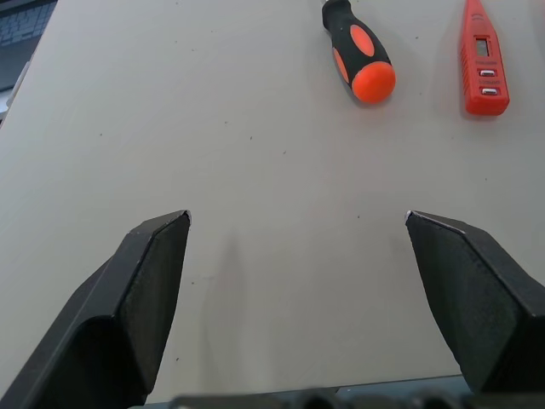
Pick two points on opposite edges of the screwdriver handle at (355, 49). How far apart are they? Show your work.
True size ≈ 2.3 cm
Endpoints: (335, 60), (377, 39)
Size in pixels = √((377 − 335)² + (60 − 39)²) = 47 px
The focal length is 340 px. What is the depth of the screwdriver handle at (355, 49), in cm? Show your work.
Distance from the camera = focal length × true size / size in pixels = 340 × 2.3 / 47 = 16.6 cm
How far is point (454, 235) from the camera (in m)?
0.077
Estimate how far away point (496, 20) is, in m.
0.184
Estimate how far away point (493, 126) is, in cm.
15.2
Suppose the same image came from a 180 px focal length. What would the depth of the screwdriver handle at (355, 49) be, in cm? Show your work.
Distance from the camera = focal length × true size / size in pixels = 180 × 2.3 / 47 = 8.8 cm
